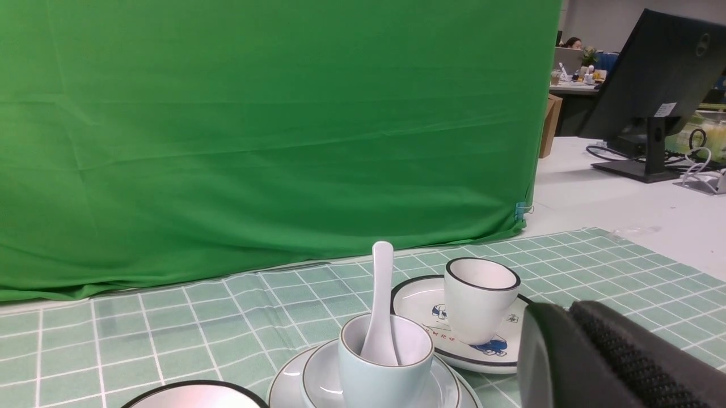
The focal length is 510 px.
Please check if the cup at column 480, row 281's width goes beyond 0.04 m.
Yes
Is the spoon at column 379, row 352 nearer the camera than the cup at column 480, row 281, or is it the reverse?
The spoon
